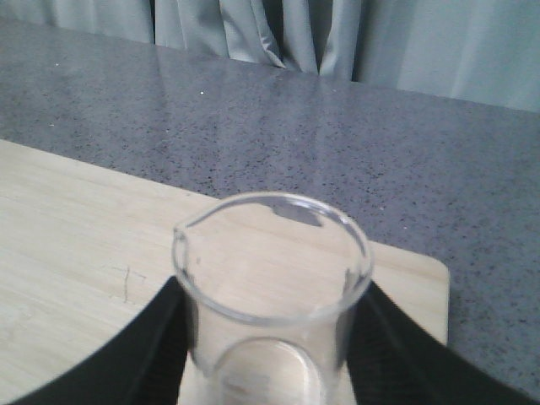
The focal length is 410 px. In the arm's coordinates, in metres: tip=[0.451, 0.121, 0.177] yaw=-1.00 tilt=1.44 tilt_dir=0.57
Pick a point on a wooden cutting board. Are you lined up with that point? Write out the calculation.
Wooden cutting board: pixel (87, 228)
Spot straight below the gripper: below the picture
Gap right in the picture ≈ -0.088 m
Gap up in the picture ≈ 0.080 m
Picture right, in the arm's axes = (cos(yaw), sin(yaw)) = (cos(-1.00), sin(-1.00)) = (0.540, -0.841)
Picture up, in the arm's axes = (-sin(yaw), cos(yaw)) = (0.841, 0.540)
Move = gap right × picture right + gap up × picture up = -0.088 × (0.540, -0.841) + 0.080 × (0.841, 0.540) = (0.020, 0.117) m
Goal = tip + move = (0.451, 0.121) + (0.020, 0.117) = (0.471, 0.238) m
Distance to move = √(0.020² + 0.117²) = 0.119 m
Lined up (within 0.02 m)? 0.119 ≥ 0.02, so no
